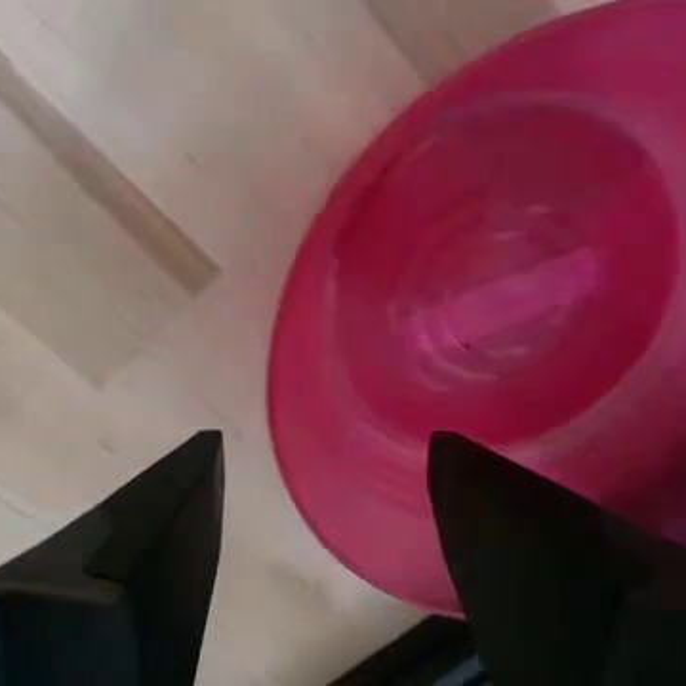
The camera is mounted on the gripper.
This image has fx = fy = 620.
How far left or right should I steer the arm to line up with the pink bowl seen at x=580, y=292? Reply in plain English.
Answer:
From here, 6.4 cm to the right.
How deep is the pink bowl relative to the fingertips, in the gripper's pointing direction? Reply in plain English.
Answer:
4.6 cm or so.
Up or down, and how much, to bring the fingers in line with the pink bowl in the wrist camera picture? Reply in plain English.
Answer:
Should be 1.7 cm up.
